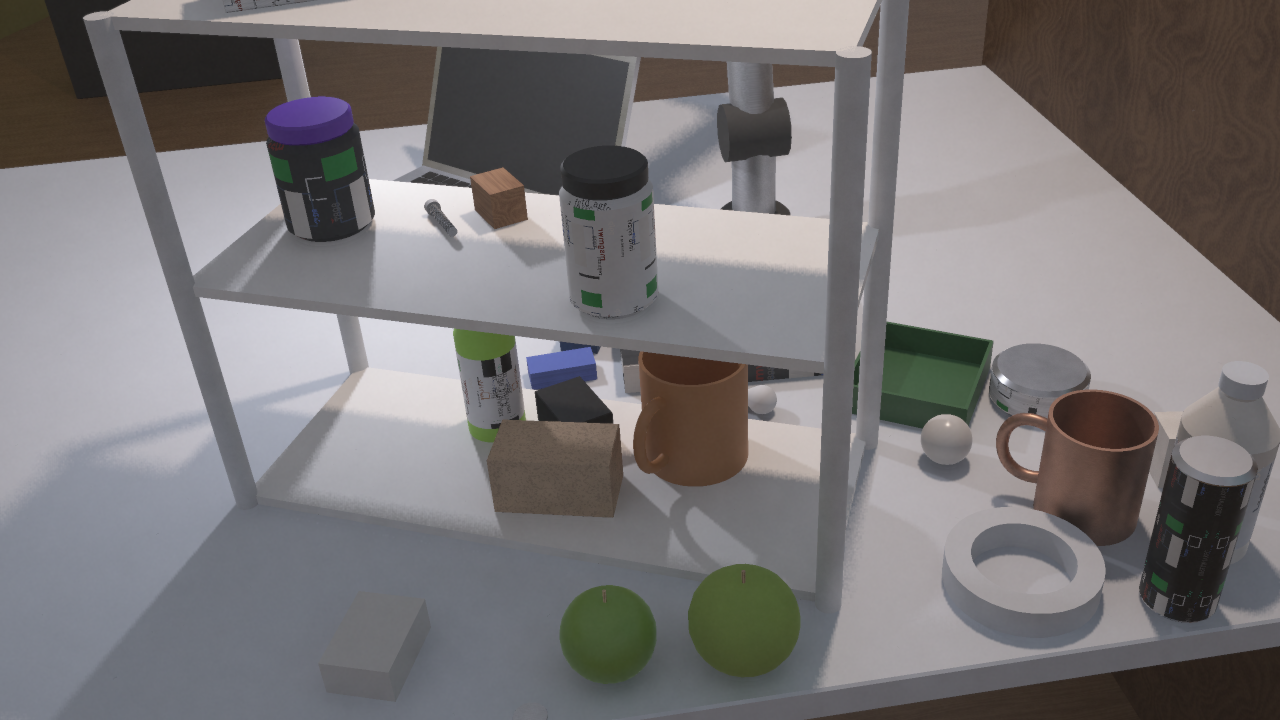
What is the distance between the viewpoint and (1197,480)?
0.784 m

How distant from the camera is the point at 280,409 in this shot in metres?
1.136

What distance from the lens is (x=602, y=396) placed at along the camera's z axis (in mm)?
1125

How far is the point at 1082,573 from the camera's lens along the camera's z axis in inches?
34.04

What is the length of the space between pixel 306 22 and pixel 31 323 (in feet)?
2.402

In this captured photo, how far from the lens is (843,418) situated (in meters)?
0.780

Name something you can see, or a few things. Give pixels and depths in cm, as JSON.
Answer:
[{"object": "bulb", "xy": [761, 399], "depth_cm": 107.1}, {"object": "mug", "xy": [691, 419], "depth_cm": 95.5}]

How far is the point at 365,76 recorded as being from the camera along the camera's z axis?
378.5cm

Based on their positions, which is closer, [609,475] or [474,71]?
[609,475]

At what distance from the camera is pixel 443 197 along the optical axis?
1008 mm

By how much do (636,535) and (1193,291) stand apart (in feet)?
2.201

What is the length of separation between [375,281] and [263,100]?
9.895 feet

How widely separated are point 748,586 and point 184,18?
528 mm

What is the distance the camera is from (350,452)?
1.059m

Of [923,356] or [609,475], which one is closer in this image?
[609,475]

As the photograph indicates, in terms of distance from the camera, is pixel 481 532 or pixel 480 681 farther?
pixel 481 532

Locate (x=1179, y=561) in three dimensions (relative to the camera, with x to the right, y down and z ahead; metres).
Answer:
(0.373, 0.139, 0.822)

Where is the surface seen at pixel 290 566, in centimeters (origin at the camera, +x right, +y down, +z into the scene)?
(-28.0, 16.5, 95.2)
